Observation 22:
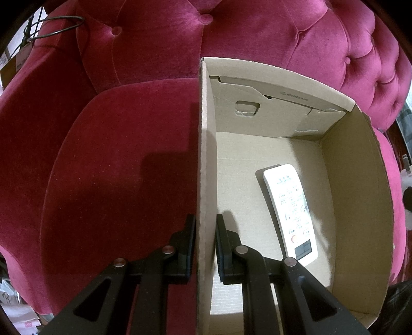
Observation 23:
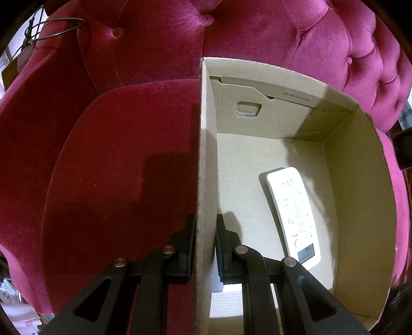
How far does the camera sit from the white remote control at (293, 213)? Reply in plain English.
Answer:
From the viewpoint of this photo, the white remote control at (293, 213) is 0.156 m away.
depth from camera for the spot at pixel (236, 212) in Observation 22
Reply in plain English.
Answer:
The camera's distance to the spot at pixel (236, 212) in Observation 22 comes out to 0.180 m.
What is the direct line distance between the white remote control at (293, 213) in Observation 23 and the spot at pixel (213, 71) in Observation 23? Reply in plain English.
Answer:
Between the white remote control at (293, 213) in Observation 23 and the spot at pixel (213, 71) in Observation 23, the distance is 0.172 m.
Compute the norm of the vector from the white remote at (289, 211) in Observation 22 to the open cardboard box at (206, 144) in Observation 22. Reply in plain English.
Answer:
The real-world distance between the white remote at (289, 211) in Observation 22 and the open cardboard box at (206, 144) in Observation 22 is approximately 0.136 m.
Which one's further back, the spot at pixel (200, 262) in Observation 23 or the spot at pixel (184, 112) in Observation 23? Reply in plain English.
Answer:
Of the spot at pixel (200, 262) in Observation 23 and the spot at pixel (184, 112) in Observation 23, the one sitting further away is the spot at pixel (184, 112) in Observation 23.
